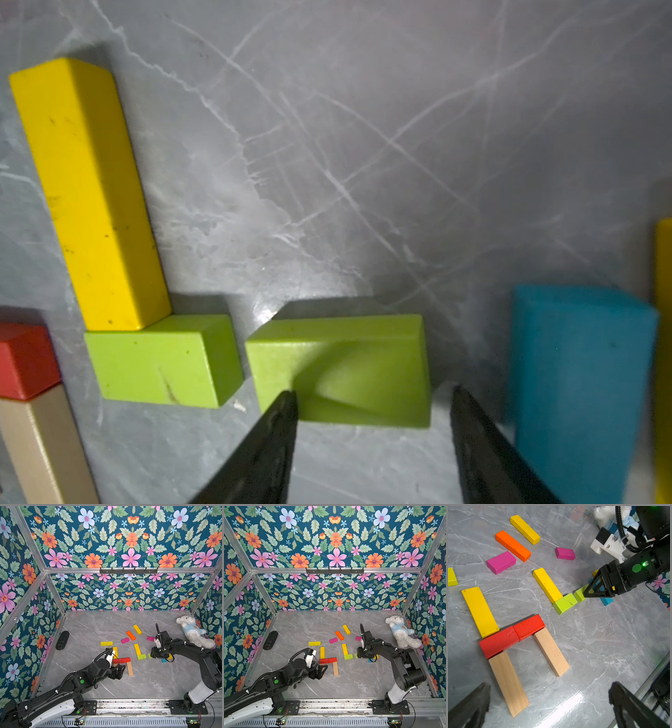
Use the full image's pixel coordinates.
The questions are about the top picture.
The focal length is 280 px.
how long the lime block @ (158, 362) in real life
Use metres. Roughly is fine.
About 0.06 m.
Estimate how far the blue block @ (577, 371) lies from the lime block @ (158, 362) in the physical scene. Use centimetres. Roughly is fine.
Approximately 14 cm.
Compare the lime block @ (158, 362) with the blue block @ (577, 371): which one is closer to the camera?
The blue block, by the look of it.
